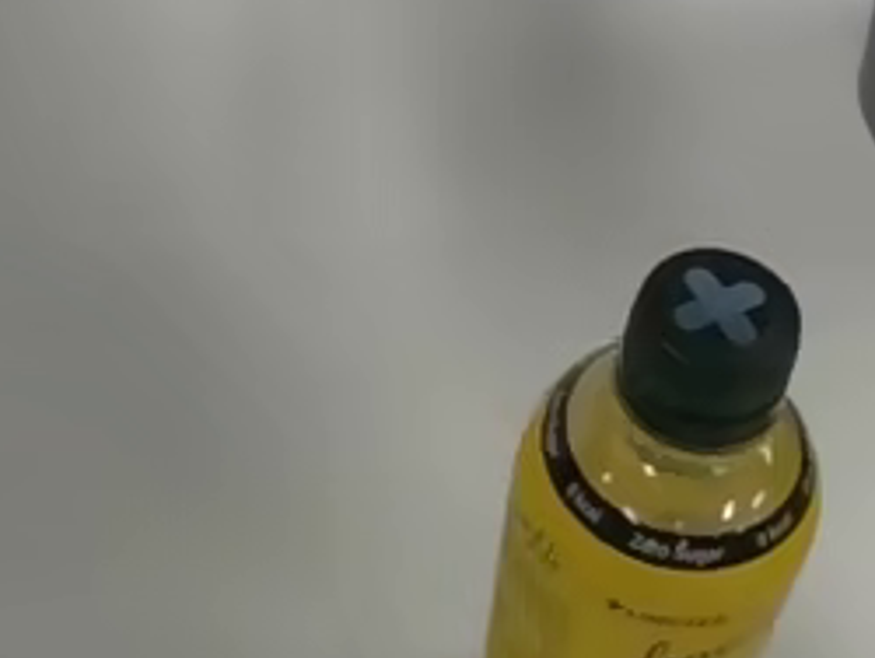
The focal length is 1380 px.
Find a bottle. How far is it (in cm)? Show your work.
Position in the image: (652, 519)
Opposite edges: (512, 492), (774, 615)
Size in pixels = sqrt((774 - 512)^2 + (615 - 492)^2) = 289 px
True size: about 5.8 cm
Distance = focal length * true size / size in pixels = 1380 * 5.8 / 289 = 27.7 cm
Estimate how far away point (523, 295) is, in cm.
51.2
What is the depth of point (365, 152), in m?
0.556
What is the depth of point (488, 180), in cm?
55.1
